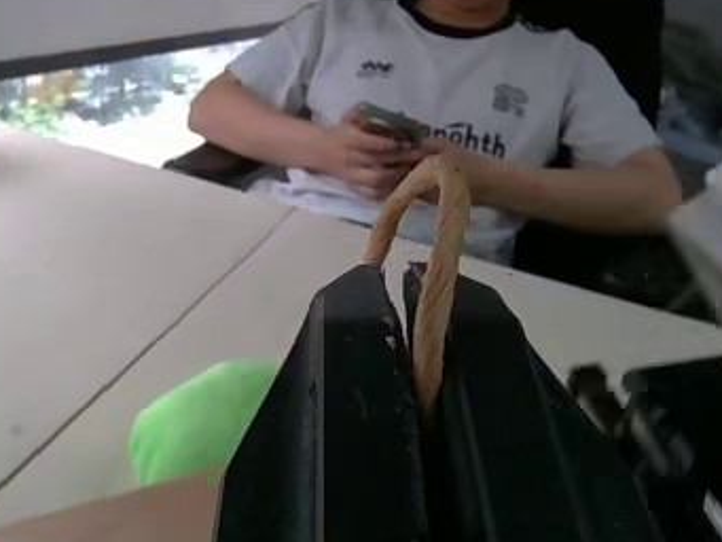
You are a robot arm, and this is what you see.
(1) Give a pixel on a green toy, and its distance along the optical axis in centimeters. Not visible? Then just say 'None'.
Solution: x=202, y=418, 37 centimeters
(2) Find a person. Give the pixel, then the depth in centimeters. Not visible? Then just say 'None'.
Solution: x=447, y=81, 108 centimeters
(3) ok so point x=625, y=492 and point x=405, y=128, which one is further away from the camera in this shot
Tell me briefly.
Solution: Point x=405, y=128 is further away.
